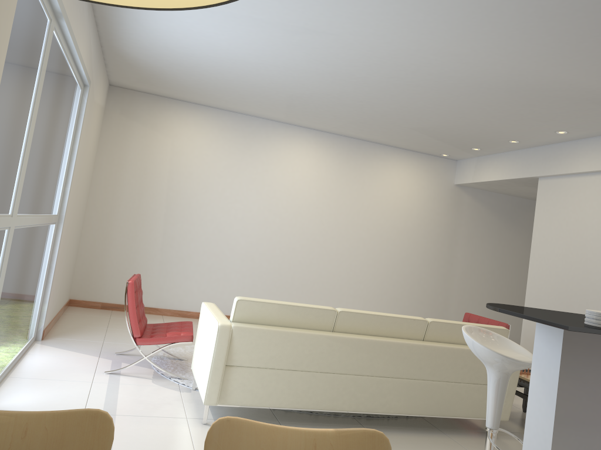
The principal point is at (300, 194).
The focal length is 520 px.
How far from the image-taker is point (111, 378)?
14.4ft

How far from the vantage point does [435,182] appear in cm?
905

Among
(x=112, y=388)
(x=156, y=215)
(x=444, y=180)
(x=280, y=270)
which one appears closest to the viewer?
(x=112, y=388)

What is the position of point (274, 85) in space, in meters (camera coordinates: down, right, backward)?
(-1.32, -0.31, -6.32)

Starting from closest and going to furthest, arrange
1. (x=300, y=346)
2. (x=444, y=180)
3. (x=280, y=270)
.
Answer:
(x=300, y=346) < (x=280, y=270) < (x=444, y=180)

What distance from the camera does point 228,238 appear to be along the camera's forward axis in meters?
7.93

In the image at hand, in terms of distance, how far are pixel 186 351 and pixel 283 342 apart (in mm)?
2308

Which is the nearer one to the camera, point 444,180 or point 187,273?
point 187,273

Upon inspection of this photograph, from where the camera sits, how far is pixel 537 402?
2719mm

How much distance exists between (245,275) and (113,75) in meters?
3.46

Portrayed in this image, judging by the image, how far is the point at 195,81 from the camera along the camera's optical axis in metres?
6.64

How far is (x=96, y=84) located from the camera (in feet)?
19.7

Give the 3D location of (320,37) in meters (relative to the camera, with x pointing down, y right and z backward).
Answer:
(-1.40, 0.18, -4.62)

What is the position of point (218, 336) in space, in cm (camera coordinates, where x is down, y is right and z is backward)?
(98, -57, -359)

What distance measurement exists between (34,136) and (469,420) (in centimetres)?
434

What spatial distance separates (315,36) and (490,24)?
58.6 inches

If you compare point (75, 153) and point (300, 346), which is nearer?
point (300, 346)

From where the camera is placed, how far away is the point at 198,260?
7.78 meters

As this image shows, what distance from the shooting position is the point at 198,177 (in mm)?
7833

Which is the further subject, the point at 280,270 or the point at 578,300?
the point at 280,270

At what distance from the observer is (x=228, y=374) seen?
3.66m

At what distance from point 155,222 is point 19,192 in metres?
4.25

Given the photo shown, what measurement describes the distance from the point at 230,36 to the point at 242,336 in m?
2.81
